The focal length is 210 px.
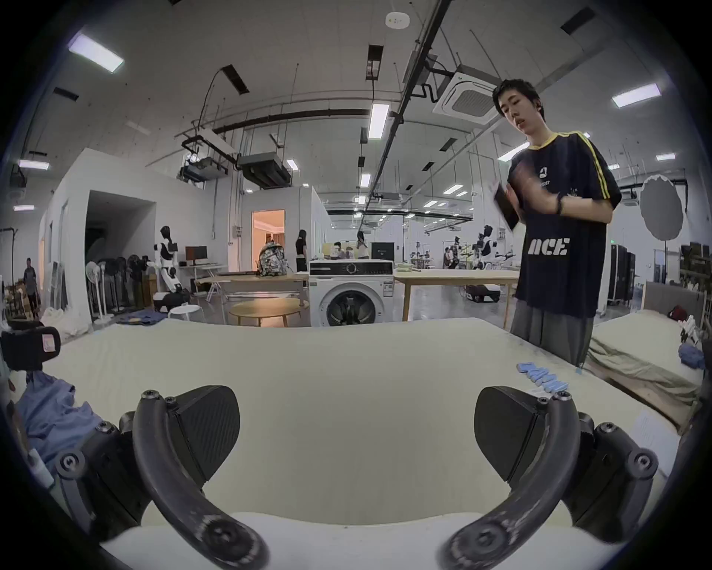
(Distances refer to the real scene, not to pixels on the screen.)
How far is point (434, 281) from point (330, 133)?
6820 mm

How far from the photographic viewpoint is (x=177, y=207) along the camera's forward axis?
3.842 m

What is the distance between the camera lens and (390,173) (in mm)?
7923

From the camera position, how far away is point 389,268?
56.50 inches

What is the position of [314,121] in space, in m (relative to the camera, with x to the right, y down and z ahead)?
(-1.248, -4.952, 5.066)

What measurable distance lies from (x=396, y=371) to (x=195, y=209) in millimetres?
6553

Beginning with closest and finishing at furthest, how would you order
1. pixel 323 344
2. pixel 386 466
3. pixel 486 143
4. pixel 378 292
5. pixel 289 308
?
pixel 386 466, pixel 323 344, pixel 378 292, pixel 289 308, pixel 486 143

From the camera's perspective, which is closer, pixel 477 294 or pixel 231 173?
pixel 477 294

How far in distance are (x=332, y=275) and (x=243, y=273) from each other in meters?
0.973

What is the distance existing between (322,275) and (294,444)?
1176 millimetres

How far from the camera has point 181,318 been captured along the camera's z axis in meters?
1.445

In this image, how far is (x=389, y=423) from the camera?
353mm

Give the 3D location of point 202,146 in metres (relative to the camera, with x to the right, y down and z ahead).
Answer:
(-3.905, -3.535, 3.632)

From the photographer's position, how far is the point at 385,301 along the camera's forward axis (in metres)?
1.464

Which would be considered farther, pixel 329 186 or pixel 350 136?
pixel 329 186

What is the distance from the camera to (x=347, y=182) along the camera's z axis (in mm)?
7907

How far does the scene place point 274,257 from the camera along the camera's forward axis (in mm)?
1603

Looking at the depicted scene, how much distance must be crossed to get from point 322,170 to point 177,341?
28.266ft

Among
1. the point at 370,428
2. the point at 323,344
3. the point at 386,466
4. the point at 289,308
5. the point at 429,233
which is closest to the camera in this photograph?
the point at 386,466

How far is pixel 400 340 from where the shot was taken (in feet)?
2.554

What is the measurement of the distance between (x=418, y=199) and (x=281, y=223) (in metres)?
5.435

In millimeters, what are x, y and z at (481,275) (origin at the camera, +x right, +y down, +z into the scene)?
(1062, -84, 1575)

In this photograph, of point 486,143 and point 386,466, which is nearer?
point 386,466
